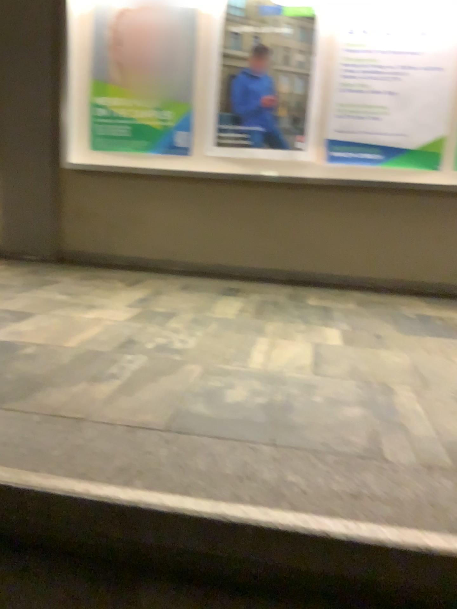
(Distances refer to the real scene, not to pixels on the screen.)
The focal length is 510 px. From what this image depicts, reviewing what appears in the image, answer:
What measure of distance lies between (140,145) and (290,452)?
11.0 ft

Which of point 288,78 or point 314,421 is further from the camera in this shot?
point 288,78

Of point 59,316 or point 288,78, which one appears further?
point 288,78

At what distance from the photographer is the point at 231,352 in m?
2.09

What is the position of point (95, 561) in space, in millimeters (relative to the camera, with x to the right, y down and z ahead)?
(-278, 553, 1073)

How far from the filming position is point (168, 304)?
2.91 m

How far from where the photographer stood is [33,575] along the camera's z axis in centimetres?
103

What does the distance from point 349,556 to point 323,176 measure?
10.2ft

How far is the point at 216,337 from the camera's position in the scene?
2289 mm

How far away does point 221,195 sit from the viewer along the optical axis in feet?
13.3

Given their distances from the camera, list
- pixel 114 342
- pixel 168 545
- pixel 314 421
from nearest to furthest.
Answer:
pixel 168 545, pixel 314 421, pixel 114 342

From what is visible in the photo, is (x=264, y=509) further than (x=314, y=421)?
No

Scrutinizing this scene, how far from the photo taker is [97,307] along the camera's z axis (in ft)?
8.79

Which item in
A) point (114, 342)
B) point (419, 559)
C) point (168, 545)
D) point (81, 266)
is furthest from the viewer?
point (81, 266)

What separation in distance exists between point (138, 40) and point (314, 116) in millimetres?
1465

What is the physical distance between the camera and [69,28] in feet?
12.9

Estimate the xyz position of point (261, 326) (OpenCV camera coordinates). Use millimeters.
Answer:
(173, 142, 2586)

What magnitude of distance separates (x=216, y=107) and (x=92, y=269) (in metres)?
1.58

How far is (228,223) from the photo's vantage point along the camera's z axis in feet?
13.4

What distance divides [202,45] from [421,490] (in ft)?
11.9

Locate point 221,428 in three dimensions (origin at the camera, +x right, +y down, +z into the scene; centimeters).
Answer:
(-2, 36, 141)

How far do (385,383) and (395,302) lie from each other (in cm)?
165

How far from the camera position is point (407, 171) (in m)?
3.66
